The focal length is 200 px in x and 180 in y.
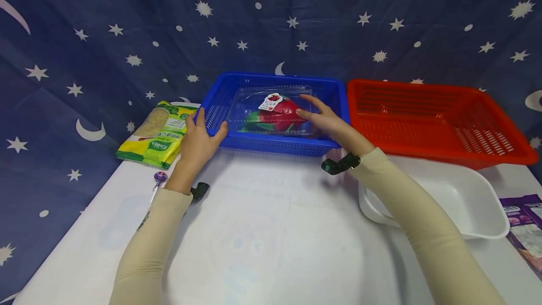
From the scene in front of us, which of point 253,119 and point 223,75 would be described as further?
point 223,75

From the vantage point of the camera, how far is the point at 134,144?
1.637 feet

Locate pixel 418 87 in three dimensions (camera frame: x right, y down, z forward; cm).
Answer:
(40.6, -19.9, 55.7)

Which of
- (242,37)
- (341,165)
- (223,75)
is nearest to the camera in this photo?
(341,165)

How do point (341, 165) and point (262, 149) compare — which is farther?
point (262, 149)

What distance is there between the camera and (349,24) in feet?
1.43

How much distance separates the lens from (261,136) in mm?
512

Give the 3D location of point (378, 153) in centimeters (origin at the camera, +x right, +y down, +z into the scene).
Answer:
(17.8, 0.2, 33.6)

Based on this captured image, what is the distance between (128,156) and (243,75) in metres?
0.38

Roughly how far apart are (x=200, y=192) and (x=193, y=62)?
39.5cm

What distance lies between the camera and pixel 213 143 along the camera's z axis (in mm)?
407

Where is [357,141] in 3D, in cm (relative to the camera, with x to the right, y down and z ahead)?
(15.4, -2.3, 35.9)

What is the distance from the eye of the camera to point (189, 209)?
0.43m

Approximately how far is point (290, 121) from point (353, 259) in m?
0.34

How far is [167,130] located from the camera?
1.738 feet

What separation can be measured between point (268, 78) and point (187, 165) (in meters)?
0.37

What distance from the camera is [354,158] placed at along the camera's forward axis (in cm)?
36.5

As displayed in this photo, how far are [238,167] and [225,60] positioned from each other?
0.33 metres

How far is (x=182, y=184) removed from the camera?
1.226 ft

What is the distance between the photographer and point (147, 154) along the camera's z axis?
1.616ft

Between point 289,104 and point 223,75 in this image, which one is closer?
point 289,104

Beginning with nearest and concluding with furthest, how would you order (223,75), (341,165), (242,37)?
(341,165)
(242,37)
(223,75)

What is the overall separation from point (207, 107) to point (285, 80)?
245mm
